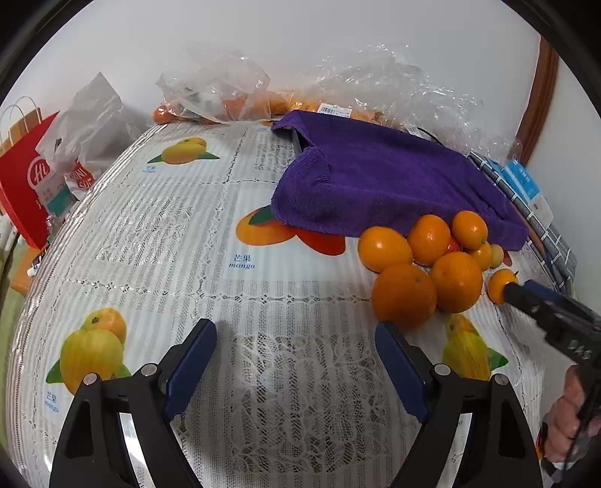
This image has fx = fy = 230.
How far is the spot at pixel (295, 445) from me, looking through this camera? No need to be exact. Approx. 0.08 meters.
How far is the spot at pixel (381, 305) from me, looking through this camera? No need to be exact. Approx. 0.12 meters.
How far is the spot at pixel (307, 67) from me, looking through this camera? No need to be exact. Approx. 0.34 meters.
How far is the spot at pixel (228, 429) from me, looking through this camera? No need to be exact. Approx. 0.08 meters.
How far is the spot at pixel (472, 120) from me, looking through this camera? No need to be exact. Approx. 0.36 meters.
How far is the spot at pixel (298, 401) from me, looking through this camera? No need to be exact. Approx. 0.10 meters.
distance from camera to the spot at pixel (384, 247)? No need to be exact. Approx. 0.14 meters.
